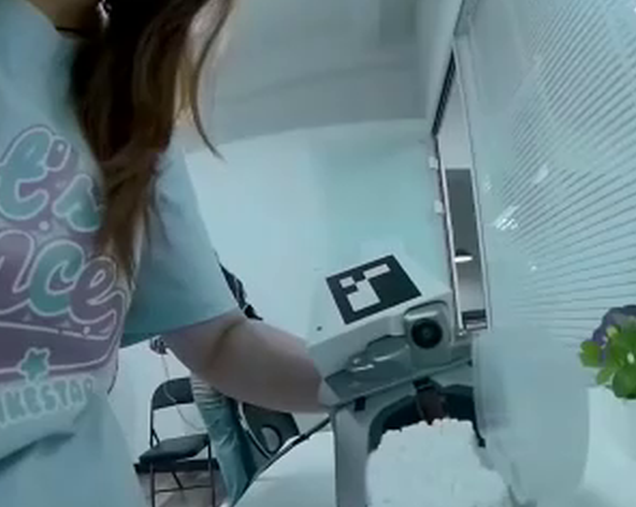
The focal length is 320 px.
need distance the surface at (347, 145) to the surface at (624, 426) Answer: 255.3 cm
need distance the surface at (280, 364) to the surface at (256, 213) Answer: 236.7 cm
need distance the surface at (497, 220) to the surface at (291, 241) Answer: 160.3 cm
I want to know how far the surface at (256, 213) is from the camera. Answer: 261.6 cm
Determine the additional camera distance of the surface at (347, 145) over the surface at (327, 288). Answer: 230.8 cm
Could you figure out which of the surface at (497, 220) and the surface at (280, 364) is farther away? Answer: the surface at (497, 220)
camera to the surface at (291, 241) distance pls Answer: 247.3 cm
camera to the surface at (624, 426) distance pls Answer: 17.3 cm
